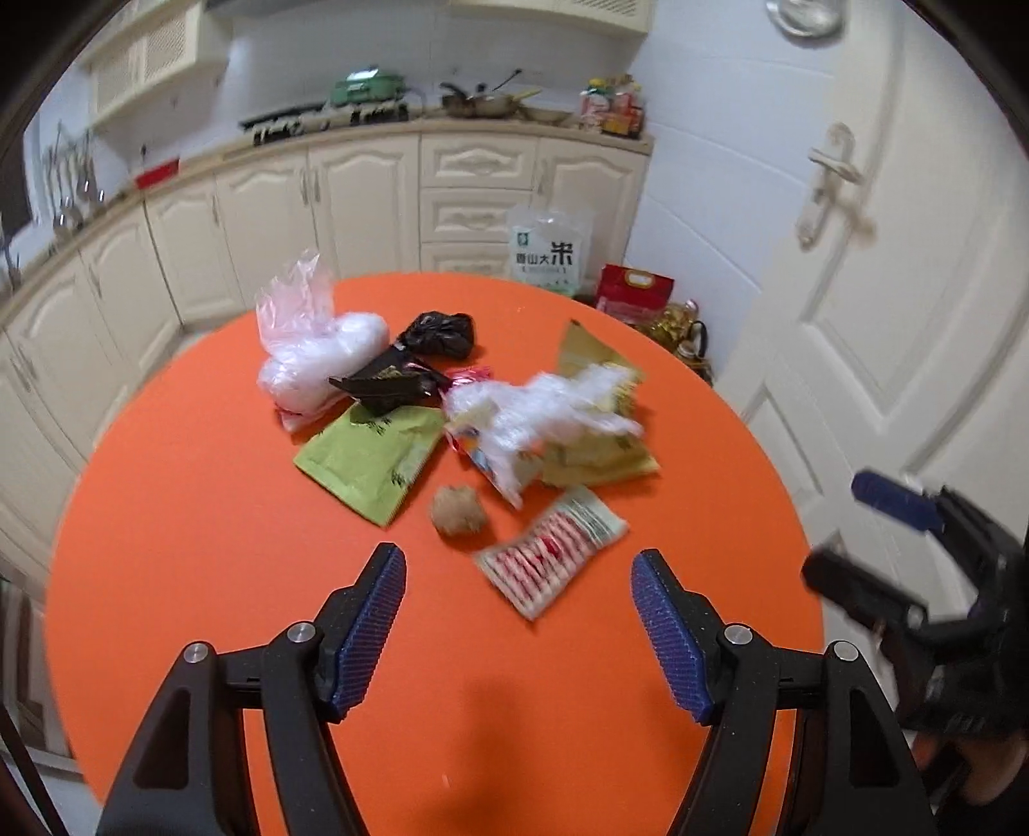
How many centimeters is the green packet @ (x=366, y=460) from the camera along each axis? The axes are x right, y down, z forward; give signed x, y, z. (-9.2, 1.0, 24.7)
